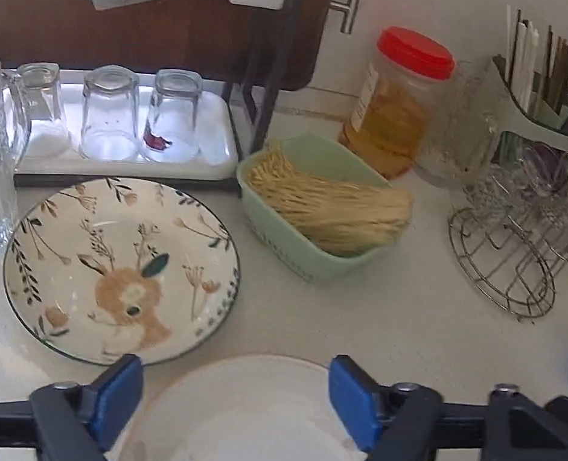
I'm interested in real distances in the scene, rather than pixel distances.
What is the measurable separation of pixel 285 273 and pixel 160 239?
0.370 feet

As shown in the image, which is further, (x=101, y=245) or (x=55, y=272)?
(x=101, y=245)

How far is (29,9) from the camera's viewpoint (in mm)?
331

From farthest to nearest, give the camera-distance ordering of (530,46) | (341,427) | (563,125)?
(563,125) > (530,46) > (341,427)

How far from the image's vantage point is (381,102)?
49.8 cm

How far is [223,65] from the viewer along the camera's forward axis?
43.0 centimetres

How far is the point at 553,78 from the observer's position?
0.505 meters

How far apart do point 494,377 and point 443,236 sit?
7.06 inches

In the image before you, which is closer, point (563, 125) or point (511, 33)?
point (511, 33)

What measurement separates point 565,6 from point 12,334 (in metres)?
0.755

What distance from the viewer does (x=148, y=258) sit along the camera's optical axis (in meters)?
0.359

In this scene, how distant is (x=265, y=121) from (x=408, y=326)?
224 mm

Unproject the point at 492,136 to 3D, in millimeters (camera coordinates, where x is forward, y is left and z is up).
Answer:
(475, -241, 110)

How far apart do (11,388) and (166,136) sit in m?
0.281

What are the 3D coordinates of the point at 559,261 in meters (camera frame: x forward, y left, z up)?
(0.558, -0.395, -0.038)

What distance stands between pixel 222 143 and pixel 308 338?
0.739ft

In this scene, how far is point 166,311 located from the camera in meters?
0.332

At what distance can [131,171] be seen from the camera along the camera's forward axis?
409 millimetres

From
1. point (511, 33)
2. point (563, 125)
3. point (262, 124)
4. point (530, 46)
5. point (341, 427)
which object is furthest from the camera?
point (563, 125)

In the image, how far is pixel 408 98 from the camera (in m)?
0.485

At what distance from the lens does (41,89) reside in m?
0.376

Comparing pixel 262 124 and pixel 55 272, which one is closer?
pixel 55 272

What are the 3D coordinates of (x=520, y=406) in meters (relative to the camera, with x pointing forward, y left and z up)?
(0.085, -0.053, -0.037)
